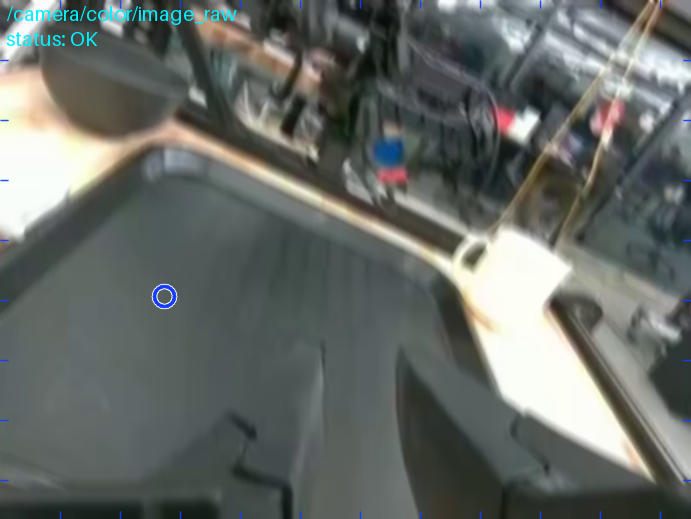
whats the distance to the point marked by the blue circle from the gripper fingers 29.6 cm
